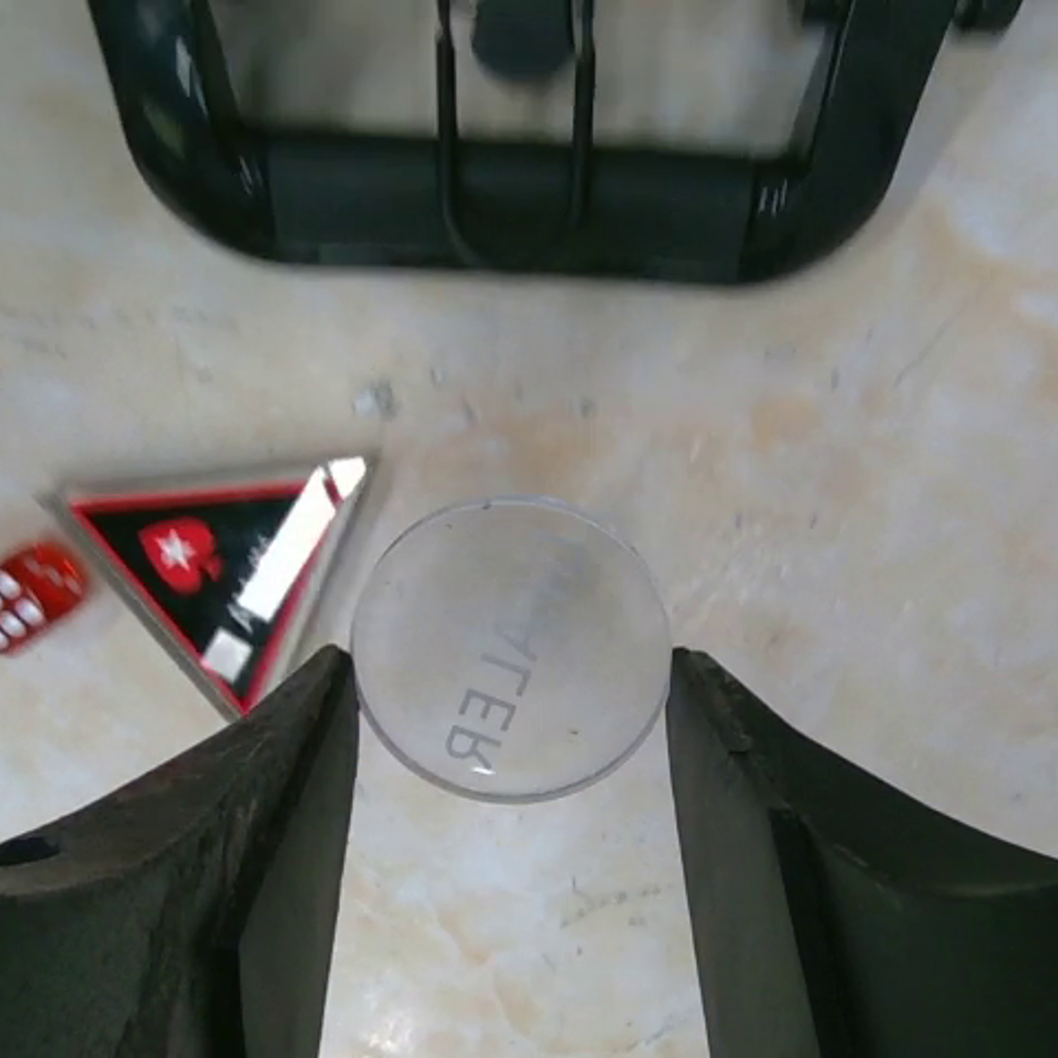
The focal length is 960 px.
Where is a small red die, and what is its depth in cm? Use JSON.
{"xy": [18, 596], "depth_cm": 19.0}
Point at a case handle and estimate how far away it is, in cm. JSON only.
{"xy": [497, 199], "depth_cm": 17.1}
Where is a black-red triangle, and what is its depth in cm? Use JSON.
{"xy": [221, 563], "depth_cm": 20.2}
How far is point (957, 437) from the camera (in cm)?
20.6
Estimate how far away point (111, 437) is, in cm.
20.0
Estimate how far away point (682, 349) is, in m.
0.200
